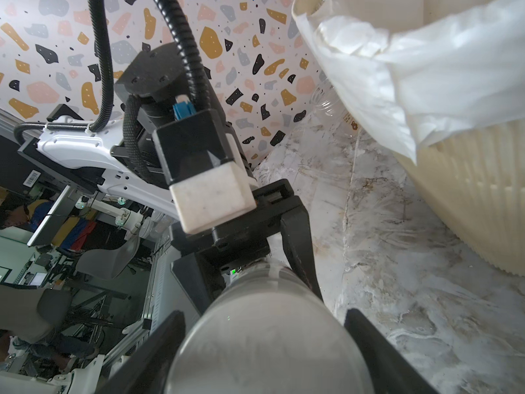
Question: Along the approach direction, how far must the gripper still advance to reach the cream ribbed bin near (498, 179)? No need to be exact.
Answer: 2 inches.

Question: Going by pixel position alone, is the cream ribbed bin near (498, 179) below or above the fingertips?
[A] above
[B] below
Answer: A

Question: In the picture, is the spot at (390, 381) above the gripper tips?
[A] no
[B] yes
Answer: A

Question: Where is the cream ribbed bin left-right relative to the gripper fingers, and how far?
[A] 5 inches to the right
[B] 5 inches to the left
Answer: A

